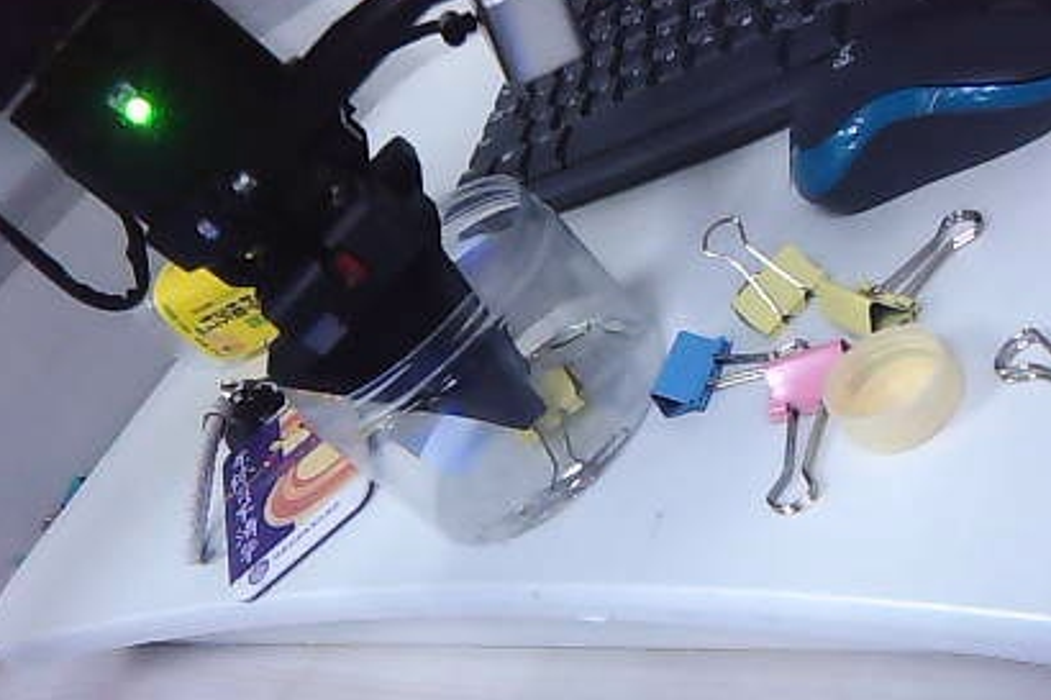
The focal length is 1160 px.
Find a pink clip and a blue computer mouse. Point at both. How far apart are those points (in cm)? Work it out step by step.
Pink clip: pixel (798, 373), depth ~ 31.1 cm
Blue computer mouse: pixel (929, 96), depth ~ 32.4 cm
Gap in the image plane ~ 8.6 cm
Depth gap = 32.4 - 31.1 = 1.3 cm
Distance = sqrt(gap in the image plane**2 + depth gap**2) = sqrt(8.6**2 + 1.3**2) = 8.7 cm
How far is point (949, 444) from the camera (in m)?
0.272
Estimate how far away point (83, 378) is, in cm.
87.1
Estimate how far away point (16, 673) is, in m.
0.698
